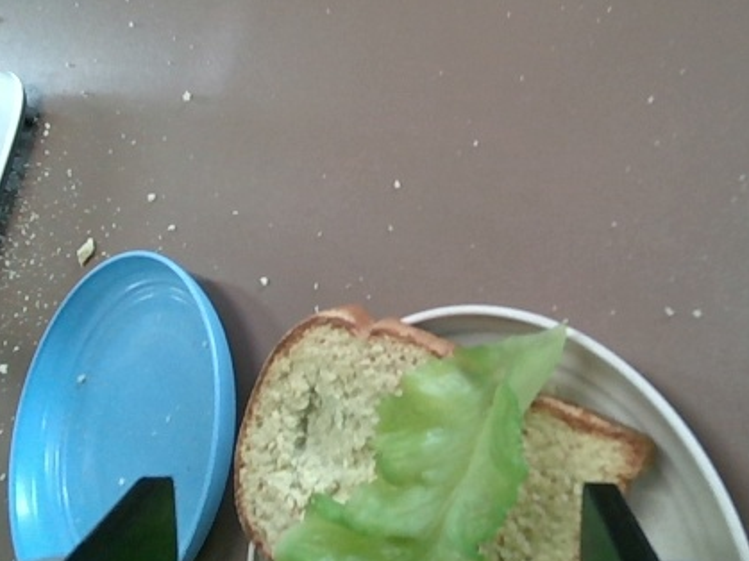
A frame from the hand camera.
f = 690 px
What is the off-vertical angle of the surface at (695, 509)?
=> 47°
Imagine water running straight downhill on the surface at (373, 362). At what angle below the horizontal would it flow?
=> 11°
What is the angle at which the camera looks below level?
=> 48°
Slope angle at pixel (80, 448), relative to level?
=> 5°
